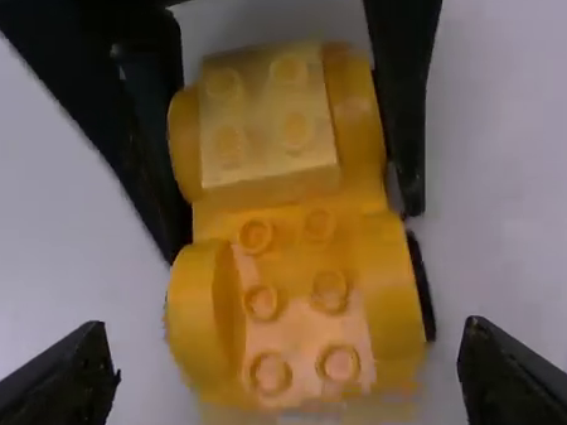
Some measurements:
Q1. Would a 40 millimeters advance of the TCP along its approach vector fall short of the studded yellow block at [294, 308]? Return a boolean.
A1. False

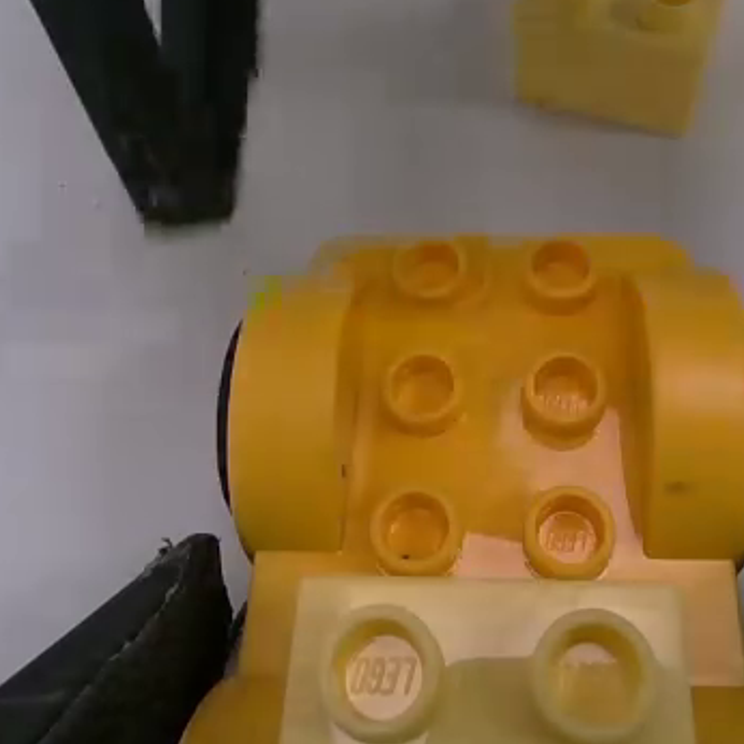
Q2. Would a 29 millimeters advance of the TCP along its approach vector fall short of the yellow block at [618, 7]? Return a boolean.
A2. True

